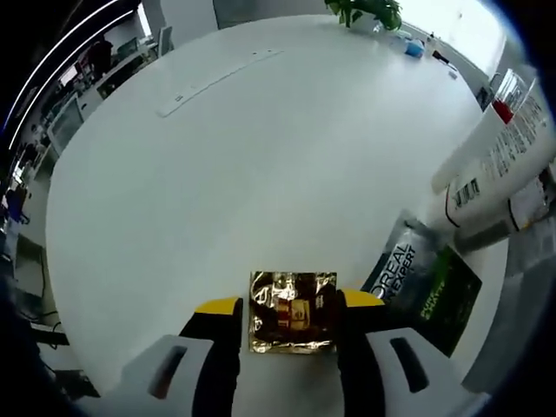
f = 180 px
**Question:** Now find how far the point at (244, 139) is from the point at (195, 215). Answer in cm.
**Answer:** 9.3

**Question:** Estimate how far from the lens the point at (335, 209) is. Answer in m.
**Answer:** 0.147

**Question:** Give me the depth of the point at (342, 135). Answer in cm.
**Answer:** 18.0

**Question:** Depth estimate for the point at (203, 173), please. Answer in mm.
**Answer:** 167

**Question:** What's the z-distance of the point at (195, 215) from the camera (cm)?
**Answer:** 15.0

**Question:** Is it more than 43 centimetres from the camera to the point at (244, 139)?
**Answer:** nope

